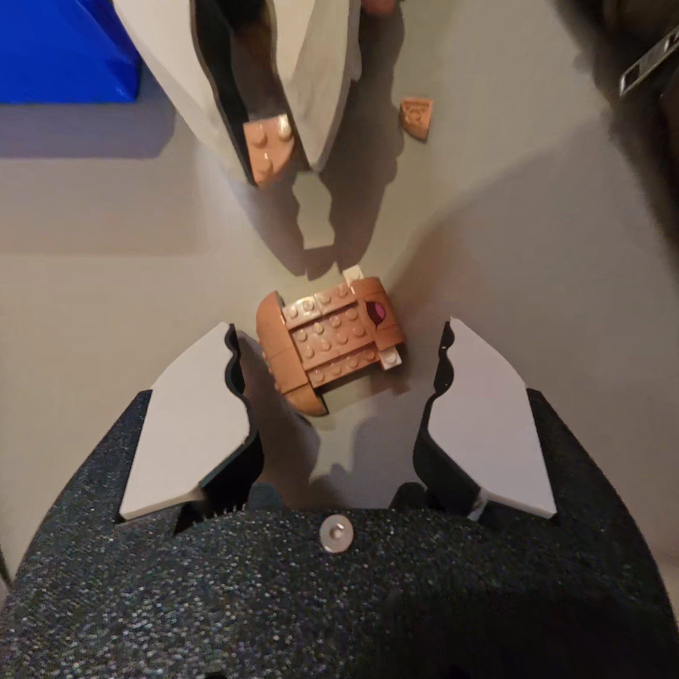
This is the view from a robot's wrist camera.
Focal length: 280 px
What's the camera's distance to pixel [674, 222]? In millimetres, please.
roughly 142 millimetres
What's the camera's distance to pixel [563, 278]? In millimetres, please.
roughly 142 millimetres
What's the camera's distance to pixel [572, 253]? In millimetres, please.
roughly 143 millimetres
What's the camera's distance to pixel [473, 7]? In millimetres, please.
roughly 160 millimetres
